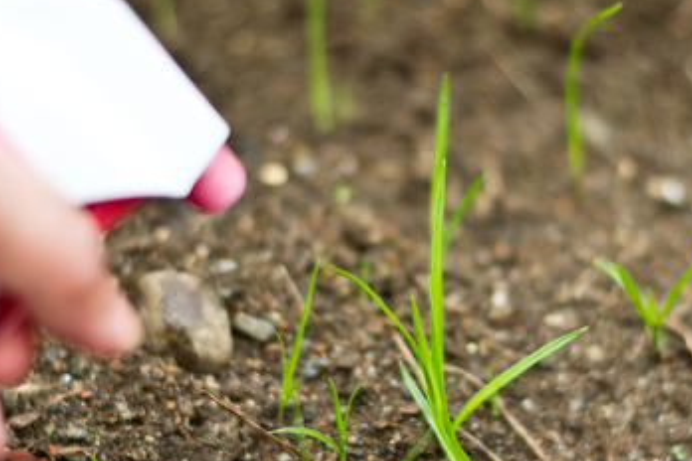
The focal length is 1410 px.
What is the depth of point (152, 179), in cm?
30.7
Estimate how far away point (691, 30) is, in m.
0.543
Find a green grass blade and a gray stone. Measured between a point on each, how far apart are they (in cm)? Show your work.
Green grass blade: pixel (573, 92), depth ≈ 48.6 cm
Gray stone: pixel (185, 320), depth ≈ 40.7 cm
Offset across the image ≈ 14.3 cm
Depth offset = 48.6 - 40.7 = 7.9 cm
Straight-line distance = √(offset across the image² + depth offset²) = √(14.3² + 7.9²) = 16.3 cm
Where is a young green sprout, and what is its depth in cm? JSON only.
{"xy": [432, 346], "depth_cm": 36.5}
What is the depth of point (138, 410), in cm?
39.4
